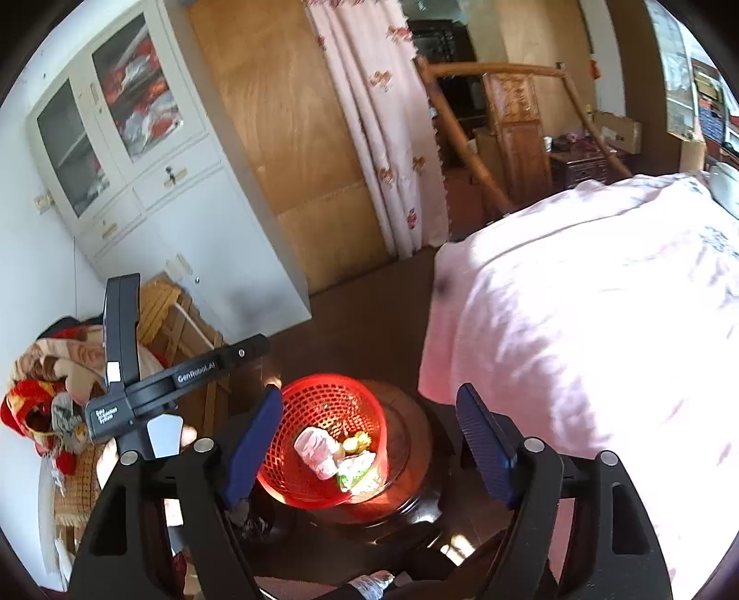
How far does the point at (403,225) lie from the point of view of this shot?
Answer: 162.8 cm
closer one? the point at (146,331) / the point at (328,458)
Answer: the point at (328,458)
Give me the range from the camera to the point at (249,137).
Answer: 109.9 cm
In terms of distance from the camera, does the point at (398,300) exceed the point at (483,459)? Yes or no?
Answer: yes
